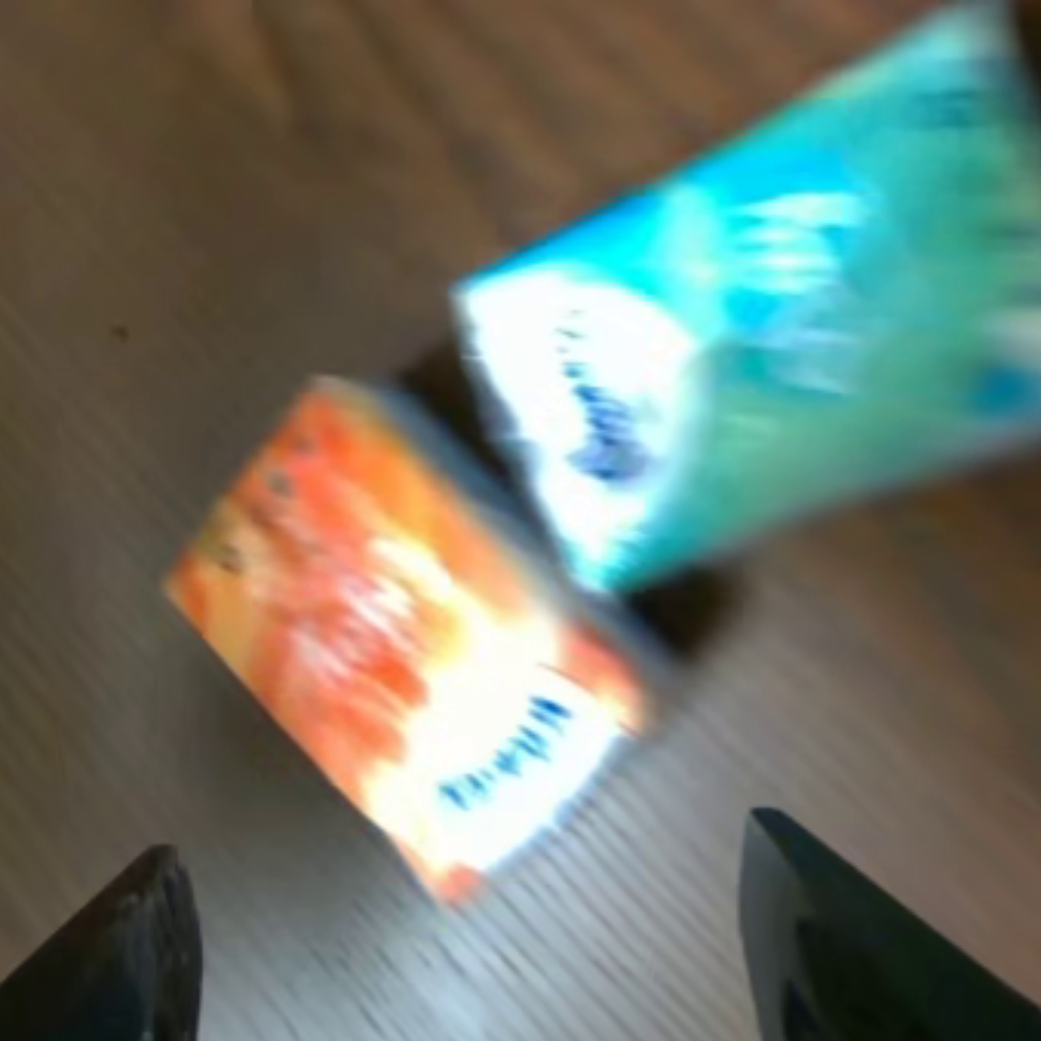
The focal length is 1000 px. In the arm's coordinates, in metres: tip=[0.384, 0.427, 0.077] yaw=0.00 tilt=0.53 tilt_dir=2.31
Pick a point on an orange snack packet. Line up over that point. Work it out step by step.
Orange snack packet: pixel (425, 658)
Spot straight below the gripper: (571, 780)
Error right in the picture ≈ -0.023 m
Error up in the picture ≈ 0.016 m
Picture right, in the arm's axes = (cos(yaw), sin(yaw)) = (cos(0.00), sin(0.00)) = (1.000, 0.000)
Picture up, in the arm's axes = (-sin(yaw), cos(yaw)) = (0.000, 1.000)
Move = error right × picture right + error up × picture up = -0.023 × (1.000, 0.000) + 0.016 × (0.000, 1.000) = (-0.023, 0.016) m
Goal = tip + move = (0.384, 0.427) + (-0.023, 0.016) = (0.361, 0.443) m
Distance to move = √((-0.023)² + 0.016²) = 0.028 m
Lined up already (within 0.02 m)? 0.028 ≥ 0.02, so no
